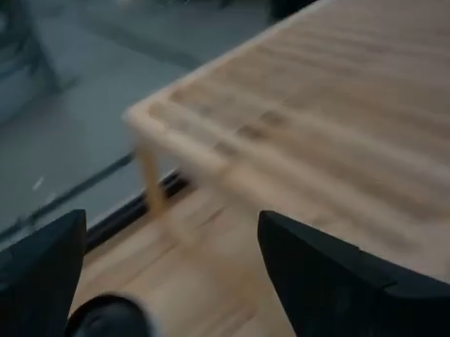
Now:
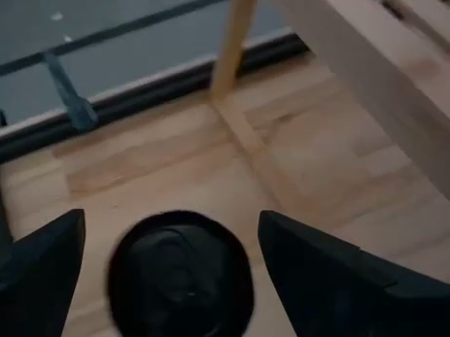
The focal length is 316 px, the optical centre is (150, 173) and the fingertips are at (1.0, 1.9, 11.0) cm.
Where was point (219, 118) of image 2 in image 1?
[166, 229]
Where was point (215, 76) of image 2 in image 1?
[150, 202]
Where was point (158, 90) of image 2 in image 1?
[110, 224]
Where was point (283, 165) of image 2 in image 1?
[223, 250]
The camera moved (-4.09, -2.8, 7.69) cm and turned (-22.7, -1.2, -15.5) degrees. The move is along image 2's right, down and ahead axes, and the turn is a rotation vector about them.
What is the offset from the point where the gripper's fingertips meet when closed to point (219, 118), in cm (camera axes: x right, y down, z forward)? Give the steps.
In image 1: (166, 229)
Lens distortion: small
With the camera's turn undone = (166, 229) rotated by (22.7, 1.2, 15.5) degrees = (174, 107)
Disparity in x = 174 - 219 = -45 px
Pixels from centre = 174 - 150 = 24 px
Depth = (focal length · move right - pixels from centre · move ahead) / disparity = (316 · (-4.09) - 24 · 7.69) / (-45) = (-1292.44 - 184.56) / (-45) = -1477 / (-45) = 32.8 cm
Right of the camera = (x - centre x) · depth / focal length = (219 - 150) · 32.8 / 316 = 7.2 cm
Down from the camera = (y - centre y) · depth / focal length = (118 - 173) · 32.8 / 316 = -5.7 cm
Offset = (right, down, depth) - fingertips = (7.2, -5.7, 32.8) - (1.0, 1.9, 11.0) = (6.2, -7.6, 21.8) cm
Between the fingers? no
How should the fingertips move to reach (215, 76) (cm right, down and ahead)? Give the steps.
In image 1: (150, 202)
Lens distortion: small
With the camera's turn undone = (150, 202) rotated by (22.7, 1.2, 15.5) degrees = (166, 75)
Disparity in x = 166 - 215 = -49 px
Pixels from centre = 166 - 150 = 16 px
Depth = (focal length · move right - pixels from centre · move ahead) / disparity = (316 · (-4.09) - 16 · 7.69) / (-49) = (-1292.44 - 123.04) / (-49) = -1415.48 / (-49) = 28.9 cm
Right of the camera = (x - centre x) · depth / focal length = (215 - 150) · 28.9 / 316 = 5.9 cm
Down from the camera = (y - centre y) · depth / focal length = (76 - 173) · 28.9 / 316 = -8.9 cm
Offset = (right, down, depth) - fingertips = (5.9, -8.9, 28.9) - (1.0, 1.9, 11.0) = (4.9, -10.8, 17.9) cm
Between the fingers? no
